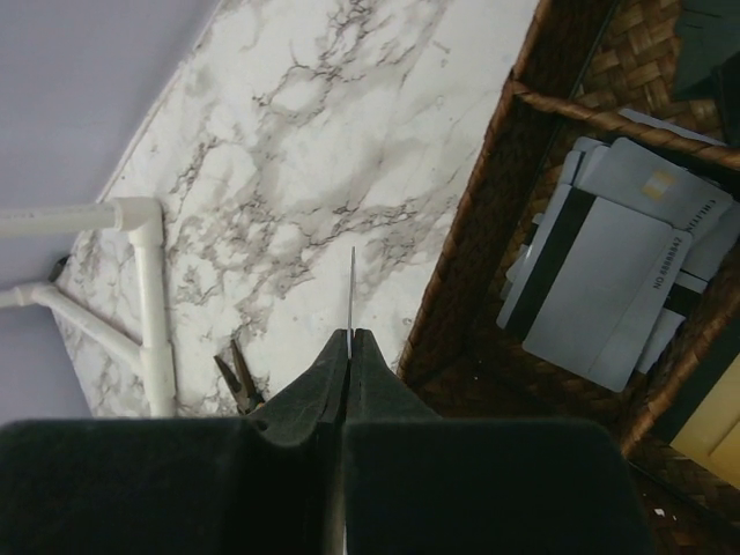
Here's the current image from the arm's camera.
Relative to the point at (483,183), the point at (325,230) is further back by 159 millimetres.
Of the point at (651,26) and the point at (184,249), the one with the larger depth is the point at (184,249).
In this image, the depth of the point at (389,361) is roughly 331 millimetres.
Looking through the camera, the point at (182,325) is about 506 millimetres away.
